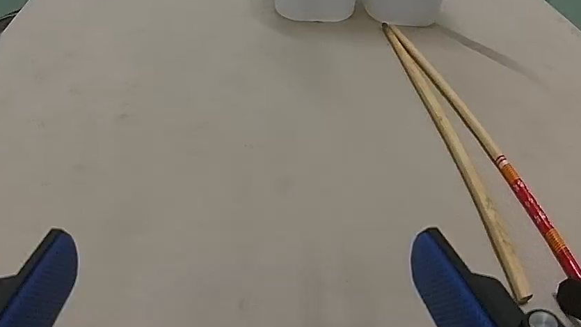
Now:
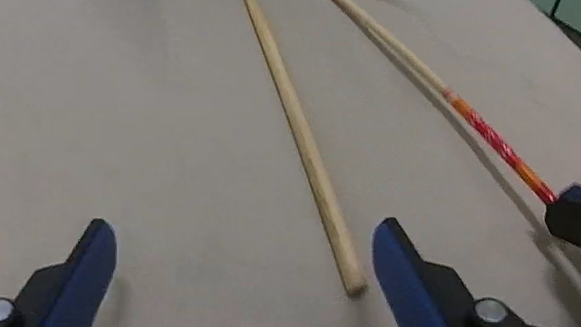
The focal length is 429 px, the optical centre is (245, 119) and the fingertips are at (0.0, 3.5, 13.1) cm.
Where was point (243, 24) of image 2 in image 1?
[400, 78]
